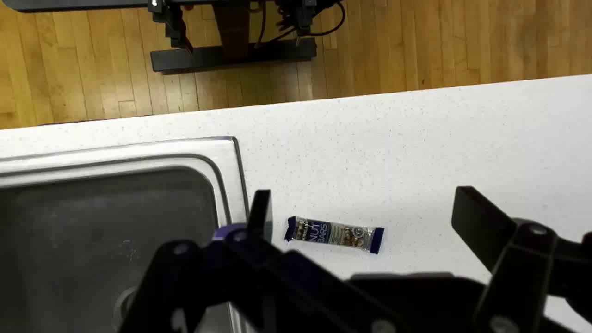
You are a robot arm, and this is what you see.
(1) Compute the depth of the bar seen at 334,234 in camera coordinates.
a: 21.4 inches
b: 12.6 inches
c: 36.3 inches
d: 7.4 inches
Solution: a
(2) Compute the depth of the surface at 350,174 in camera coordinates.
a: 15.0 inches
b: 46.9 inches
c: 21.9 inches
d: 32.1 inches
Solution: c
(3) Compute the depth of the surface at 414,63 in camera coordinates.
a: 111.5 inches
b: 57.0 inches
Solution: b
